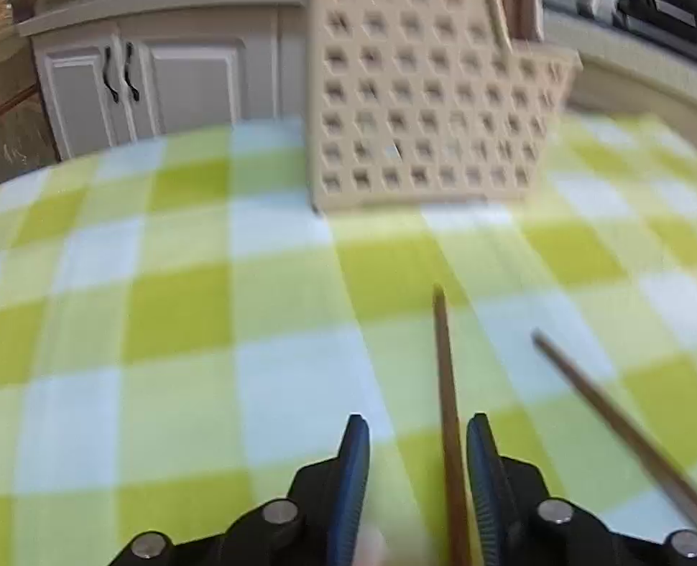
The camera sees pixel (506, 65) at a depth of 20 centimeters.
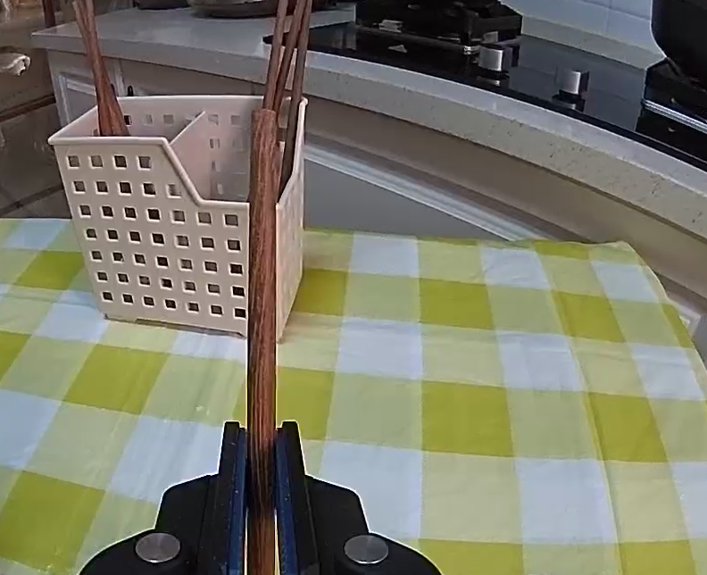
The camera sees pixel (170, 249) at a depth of 33 centimeters.
